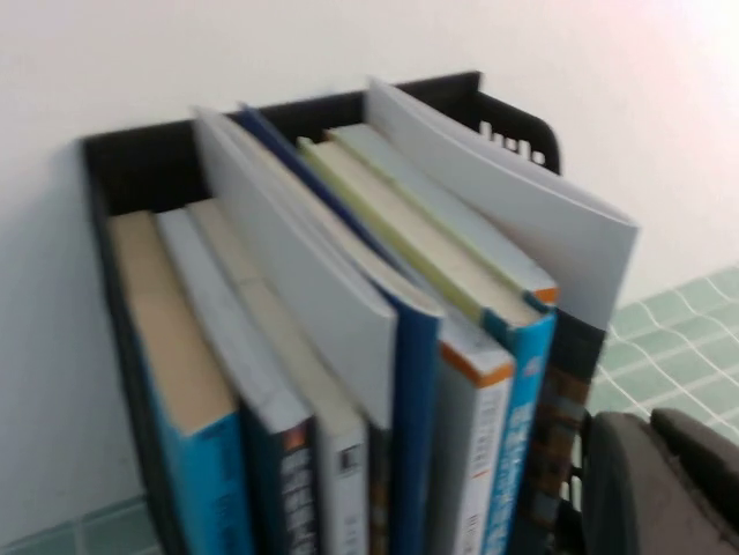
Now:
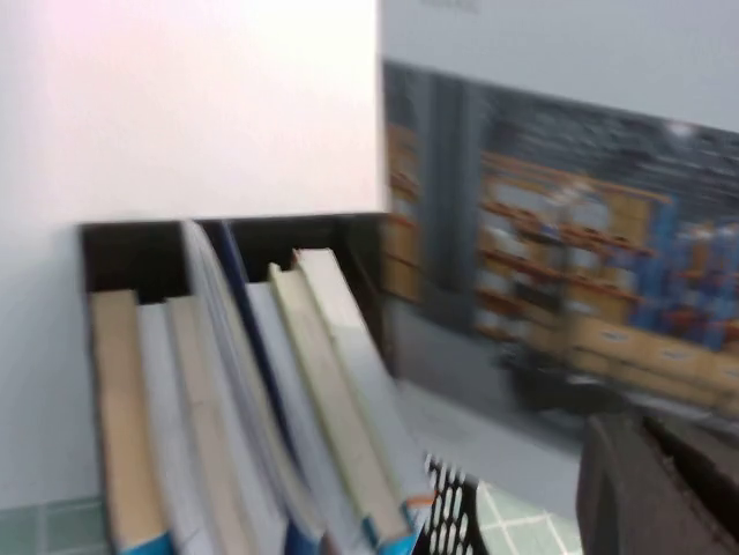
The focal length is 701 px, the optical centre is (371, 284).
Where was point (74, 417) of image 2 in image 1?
[91, 399]
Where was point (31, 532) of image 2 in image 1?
[71, 550]
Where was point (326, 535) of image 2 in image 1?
[443, 338]
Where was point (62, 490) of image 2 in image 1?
[97, 497]
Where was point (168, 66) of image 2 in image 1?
out of view
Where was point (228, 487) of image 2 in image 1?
[299, 342]
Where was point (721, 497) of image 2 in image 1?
on the gripper
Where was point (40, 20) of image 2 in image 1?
out of view
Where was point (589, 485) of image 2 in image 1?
on the gripper
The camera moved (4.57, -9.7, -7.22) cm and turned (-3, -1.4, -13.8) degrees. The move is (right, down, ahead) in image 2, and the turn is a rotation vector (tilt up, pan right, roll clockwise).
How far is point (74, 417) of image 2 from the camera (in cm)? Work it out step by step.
Same point in image 1: (91, 399)
Lens distortion: small
With the camera's turn undone = (91, 399) rotated by (3, 1.4, 13.8) degrees = (97, 294)
Shift in y = 294 − 417 = -123 px
Pixels from centre = 294 − 284 = 10 px
Depth = (focal length × move down − pixels from centre × move ahead) ÷ shift = (701 × (-9.7) − 10 × (-7.22)) ÷ (-123) = (-6799.7 − (-72.2)) ÷ (-123) = -6727.5 ÷ (-123) = 54.7 cm
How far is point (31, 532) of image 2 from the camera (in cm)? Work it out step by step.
Same point in image 1: (71, 550)
Lens distortion: small
With the camera's turn undone = (71, 550) rotated by (3, 1.4, 13.8) degrees = (47, 432)
Shift in y = 432 − 532 = -100 px
Pixels from centre = 432 − 284 = 148 px
Depth = (focal length × move down − pixels from centre × move ahead) ÷ shift = (701 × (-9.7) − 148 × (-7.22)) ÷ (-100) = (-6799.7 − (-1068.56)) ÷ (-100) = -5731.14 ÷ (-100) = 57.3 cm
